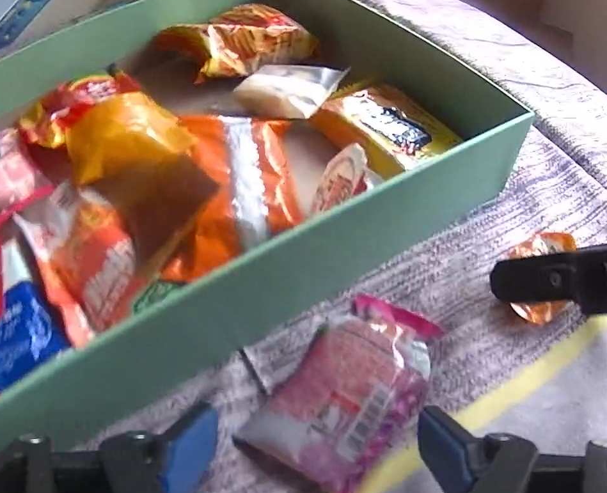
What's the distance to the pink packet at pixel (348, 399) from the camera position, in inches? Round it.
I'd say 7 inches.
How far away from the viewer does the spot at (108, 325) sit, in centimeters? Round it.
The camera is 18 centimeters from the spot at (108, 325).
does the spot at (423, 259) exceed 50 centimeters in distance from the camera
no
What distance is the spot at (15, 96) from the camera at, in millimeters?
It's about 270 millimeters away.
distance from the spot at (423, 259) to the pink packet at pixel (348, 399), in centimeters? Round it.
Looks like 8 centimeters.
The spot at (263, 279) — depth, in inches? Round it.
Its depth is about 6 inches.
